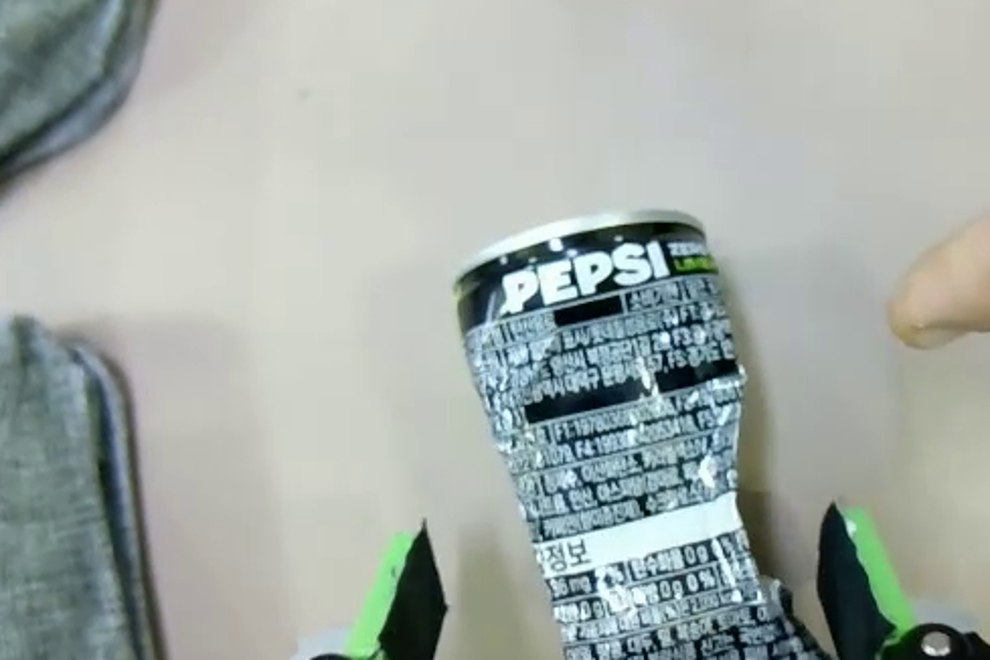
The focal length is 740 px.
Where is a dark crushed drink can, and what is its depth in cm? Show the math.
Pixel: (606, 371)
Endpoints: (532, 541), (736, 480)
Size in the image = sqrt((736 - 532)**2 + (541 - 480)**2) = 213 px
True size ~ 3.5 cm
Distance = focal length * true size / size in the image = 740 * 3.5 / 213 = 12.2 cm
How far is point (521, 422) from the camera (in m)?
0.12
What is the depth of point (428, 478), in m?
0.17
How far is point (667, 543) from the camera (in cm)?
11.8
